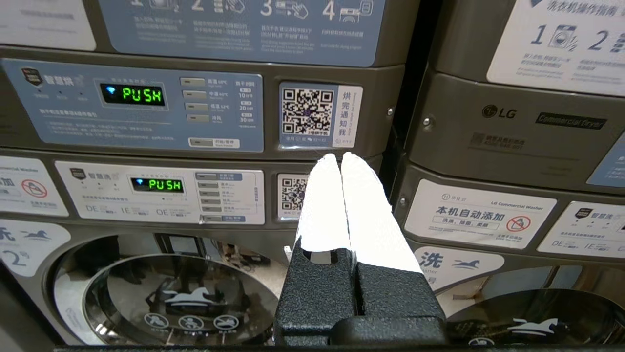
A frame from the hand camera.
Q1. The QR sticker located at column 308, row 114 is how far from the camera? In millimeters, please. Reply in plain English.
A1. The QR sticker located at column 308, row 114 lies at roughly 393 mm from the camera.

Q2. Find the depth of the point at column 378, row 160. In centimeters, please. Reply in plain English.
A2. Seen from the camera, the point at column 378, row 160 lies at a depth of 46.2 cm.

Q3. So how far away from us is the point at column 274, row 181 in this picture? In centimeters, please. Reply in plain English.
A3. Looking through the camera, the point at column 274, row 181 is about 45.0 cm away.

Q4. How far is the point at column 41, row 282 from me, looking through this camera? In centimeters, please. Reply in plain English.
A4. Looking through the camera, the point at column 41, row 282 is about 58.4 cm away.

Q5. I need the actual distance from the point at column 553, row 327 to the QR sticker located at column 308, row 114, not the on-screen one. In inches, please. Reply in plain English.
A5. distance from the point at column 553, row 327 to the QR sticker located at column 308, row 114 is roughly 26.3 in

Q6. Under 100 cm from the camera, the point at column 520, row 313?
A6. yes

